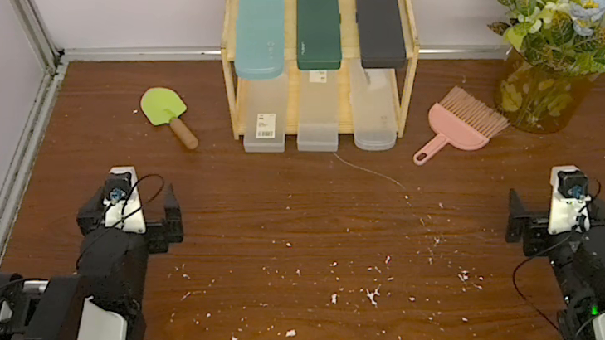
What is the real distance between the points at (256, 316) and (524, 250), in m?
0.399
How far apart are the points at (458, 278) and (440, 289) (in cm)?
3.6
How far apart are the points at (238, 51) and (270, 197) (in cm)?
25.9
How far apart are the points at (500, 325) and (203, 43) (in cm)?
61.3
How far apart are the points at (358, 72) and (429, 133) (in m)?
0.178
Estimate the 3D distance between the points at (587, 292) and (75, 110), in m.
0.919
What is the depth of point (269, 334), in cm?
87.6
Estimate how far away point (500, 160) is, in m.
1.071
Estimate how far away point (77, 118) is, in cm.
114.2
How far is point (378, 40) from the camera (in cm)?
93.3
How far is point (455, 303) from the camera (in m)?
0.901
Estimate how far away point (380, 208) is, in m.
1.007
